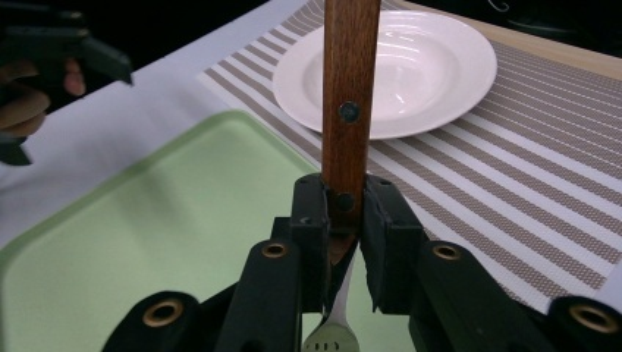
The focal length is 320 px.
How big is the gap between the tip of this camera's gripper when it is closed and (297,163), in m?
0.177

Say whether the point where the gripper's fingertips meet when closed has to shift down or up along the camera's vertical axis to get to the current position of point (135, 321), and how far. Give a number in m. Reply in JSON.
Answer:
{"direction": "down", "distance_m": 0.018}

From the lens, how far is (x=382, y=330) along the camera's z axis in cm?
19.4

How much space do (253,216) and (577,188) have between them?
0.247 metres

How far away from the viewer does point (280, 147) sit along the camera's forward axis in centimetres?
30.0

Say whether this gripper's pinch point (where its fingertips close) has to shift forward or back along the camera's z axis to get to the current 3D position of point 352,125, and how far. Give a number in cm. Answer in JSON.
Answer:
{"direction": "back", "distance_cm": 3.2}

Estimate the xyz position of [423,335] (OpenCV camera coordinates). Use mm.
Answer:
(24, 34, 67)

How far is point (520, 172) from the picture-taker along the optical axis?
249mm

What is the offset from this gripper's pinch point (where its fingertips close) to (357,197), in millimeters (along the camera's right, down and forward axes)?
(5, 0, -20)

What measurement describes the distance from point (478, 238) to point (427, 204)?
0.042m

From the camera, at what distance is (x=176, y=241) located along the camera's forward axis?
26.5 cm

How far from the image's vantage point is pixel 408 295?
0.075 metres

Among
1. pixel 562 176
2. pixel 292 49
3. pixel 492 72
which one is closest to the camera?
pixel 562 176

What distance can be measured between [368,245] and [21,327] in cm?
29.9

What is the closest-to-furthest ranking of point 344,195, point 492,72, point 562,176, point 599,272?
1. point 344,195
2. point 599,272
3. point 562,176
4. point 492,72

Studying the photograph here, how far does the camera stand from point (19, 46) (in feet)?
0.735

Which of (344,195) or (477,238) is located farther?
(477,238)

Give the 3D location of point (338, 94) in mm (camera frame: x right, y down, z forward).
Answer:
(7, -20, 78)

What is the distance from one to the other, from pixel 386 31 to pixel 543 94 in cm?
17.3

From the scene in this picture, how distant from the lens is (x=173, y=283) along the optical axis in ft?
0.790

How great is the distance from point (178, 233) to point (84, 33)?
17.3cm

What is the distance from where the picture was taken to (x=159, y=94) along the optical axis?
41.9 centimetres

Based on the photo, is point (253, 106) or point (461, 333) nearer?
point (461, 333)

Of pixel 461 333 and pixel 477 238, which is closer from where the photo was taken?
pixel 461 333

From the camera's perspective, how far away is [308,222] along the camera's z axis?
0.075 m

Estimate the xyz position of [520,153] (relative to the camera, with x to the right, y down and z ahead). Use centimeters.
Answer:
(17.2, -1.8, 26.0)

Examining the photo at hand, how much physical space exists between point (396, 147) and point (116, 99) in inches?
14.94
